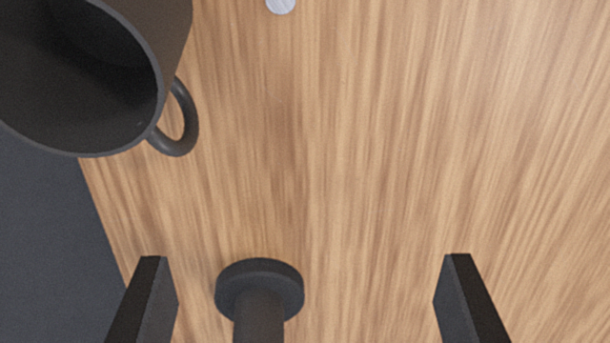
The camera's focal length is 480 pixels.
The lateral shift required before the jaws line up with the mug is 133 mm to the left.
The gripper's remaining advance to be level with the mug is 200 mm.
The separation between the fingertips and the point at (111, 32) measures 253 mm.
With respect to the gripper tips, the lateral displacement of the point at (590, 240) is 281 mm to the right.
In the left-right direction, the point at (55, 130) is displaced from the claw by 132 mm to the left.
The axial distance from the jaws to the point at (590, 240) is 241 mm.
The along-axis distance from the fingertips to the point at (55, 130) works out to 136 mm.
